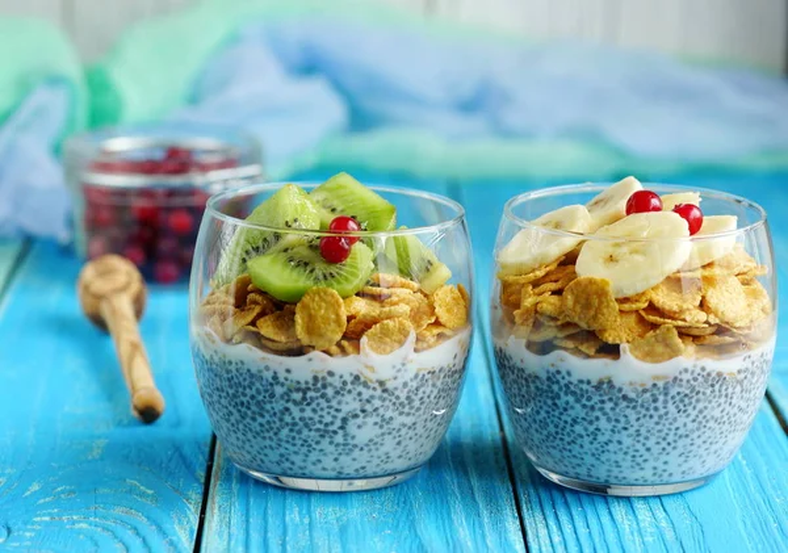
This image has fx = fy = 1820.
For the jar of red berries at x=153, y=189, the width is 7 cm.
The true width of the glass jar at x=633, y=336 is 8 cm.
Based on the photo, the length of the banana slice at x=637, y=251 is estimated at 3 cm.
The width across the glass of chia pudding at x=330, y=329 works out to 8 cm.
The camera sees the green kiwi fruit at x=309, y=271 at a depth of 52 cm.
